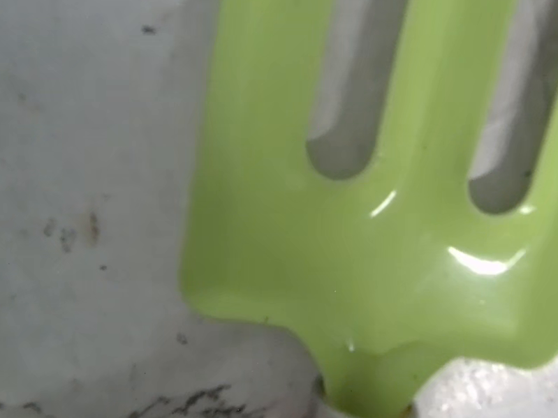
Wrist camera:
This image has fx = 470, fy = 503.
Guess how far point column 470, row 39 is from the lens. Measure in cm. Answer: Approximately 7.0 cm.
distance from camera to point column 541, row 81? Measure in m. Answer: Point column 541, row 81 sits about 0.074 m away.
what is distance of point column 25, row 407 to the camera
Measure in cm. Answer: Close to 9.3 cm.
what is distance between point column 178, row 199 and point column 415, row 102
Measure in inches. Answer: Close to 1.6 in.
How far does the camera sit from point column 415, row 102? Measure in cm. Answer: I'd say 7.2 cm.
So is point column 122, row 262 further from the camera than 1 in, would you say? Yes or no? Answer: yes
